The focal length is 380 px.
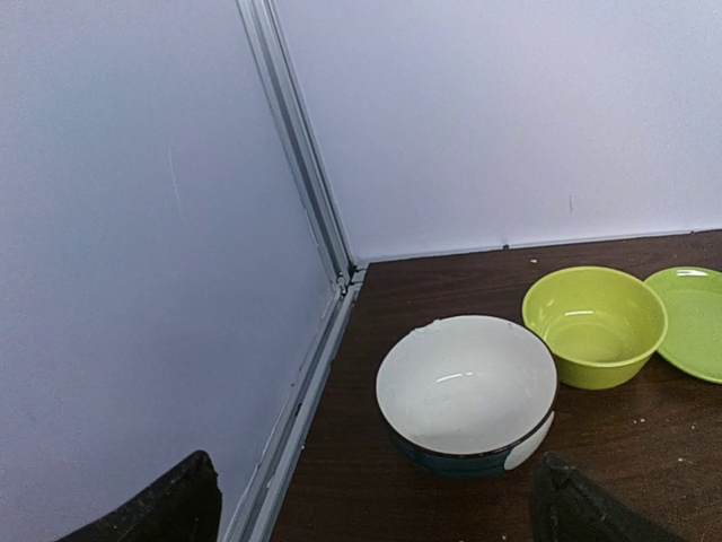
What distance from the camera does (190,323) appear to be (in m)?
0.262

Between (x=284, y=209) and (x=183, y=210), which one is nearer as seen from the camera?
(x=183, y=210)

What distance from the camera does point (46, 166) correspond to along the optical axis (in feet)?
0.495

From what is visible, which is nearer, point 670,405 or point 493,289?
point 670,405

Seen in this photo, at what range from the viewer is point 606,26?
0.295 metres

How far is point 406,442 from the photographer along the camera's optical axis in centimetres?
19.2

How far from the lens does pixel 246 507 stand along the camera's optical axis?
26.6 cm

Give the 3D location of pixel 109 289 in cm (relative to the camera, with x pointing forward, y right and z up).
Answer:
(19.5, -15.9, -0.4)

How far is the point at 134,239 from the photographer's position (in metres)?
0.217

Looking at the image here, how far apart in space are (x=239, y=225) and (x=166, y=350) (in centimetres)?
14.4

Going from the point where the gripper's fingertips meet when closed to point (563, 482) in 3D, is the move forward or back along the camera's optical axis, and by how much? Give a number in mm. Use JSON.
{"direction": "back", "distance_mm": 19}

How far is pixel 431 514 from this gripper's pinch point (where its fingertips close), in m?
0.152

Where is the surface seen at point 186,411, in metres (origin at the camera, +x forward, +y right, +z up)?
(0.245, -0.134, -0.094)

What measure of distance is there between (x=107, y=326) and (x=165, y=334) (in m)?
0.050

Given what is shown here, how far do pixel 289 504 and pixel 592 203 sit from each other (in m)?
0.459

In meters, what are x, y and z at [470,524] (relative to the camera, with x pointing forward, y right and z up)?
(0.194, 0.061, -0.147)

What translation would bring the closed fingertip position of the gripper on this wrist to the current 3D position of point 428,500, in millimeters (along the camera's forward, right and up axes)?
(122, 36, -87)

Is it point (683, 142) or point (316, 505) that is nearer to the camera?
point (316, 505)

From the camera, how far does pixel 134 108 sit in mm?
214

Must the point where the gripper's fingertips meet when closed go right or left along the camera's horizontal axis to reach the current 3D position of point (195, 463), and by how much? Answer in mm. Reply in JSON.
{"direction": "left", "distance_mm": 46}

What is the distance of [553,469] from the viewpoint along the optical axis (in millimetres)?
81

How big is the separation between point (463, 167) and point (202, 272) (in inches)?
12.36

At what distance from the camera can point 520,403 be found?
22.4 cm

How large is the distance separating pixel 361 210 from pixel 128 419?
373 millimetres

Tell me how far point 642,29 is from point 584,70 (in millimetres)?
93
